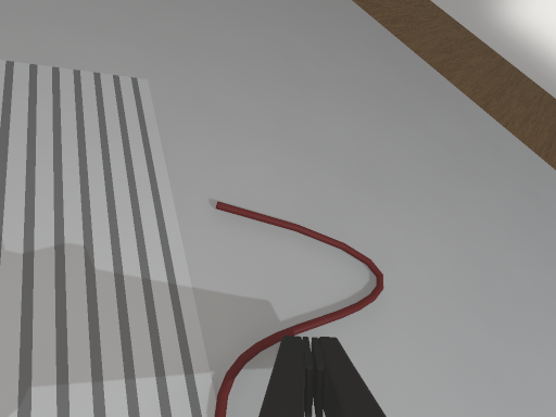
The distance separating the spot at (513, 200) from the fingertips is 25.1 cm.
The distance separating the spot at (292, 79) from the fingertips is 20.0 cm.
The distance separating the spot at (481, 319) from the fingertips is 11.9 cm.
